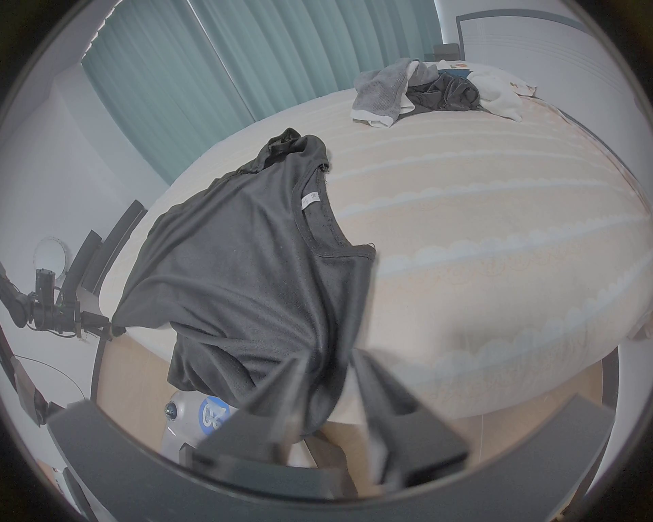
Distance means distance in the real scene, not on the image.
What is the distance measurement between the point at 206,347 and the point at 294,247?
122mm

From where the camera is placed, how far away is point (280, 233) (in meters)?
0.18

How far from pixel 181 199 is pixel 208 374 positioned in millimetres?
604

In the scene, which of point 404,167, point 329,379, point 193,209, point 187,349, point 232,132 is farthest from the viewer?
point 232,132

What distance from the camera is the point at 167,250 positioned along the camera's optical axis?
10.64 inches

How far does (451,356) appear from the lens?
0.09 meters

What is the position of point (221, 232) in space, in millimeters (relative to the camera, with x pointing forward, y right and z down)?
(231, -150, -41)

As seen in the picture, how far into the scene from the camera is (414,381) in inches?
3.39

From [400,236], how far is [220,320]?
0.584ft

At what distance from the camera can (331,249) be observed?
151 millimetres

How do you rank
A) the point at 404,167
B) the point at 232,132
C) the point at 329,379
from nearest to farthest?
the point at 329,379, the point at 404,167, the point at 232,132

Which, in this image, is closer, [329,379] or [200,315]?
[329,379]

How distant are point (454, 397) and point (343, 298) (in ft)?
0.32

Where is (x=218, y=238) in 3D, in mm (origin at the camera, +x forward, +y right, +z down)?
(225, -151, -32)

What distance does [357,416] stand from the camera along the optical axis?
0.293 ft

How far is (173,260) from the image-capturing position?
0.793 ft

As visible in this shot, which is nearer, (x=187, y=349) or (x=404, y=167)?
(x=187, y=349)

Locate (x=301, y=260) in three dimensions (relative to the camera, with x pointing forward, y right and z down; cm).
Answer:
(15.1, -2.1, -0.1)

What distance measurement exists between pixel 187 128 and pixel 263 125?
1.40m

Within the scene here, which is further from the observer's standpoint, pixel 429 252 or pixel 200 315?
pixel 200 315

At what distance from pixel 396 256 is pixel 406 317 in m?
0.05

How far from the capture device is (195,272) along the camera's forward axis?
0.20 m

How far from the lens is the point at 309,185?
0.726 ft
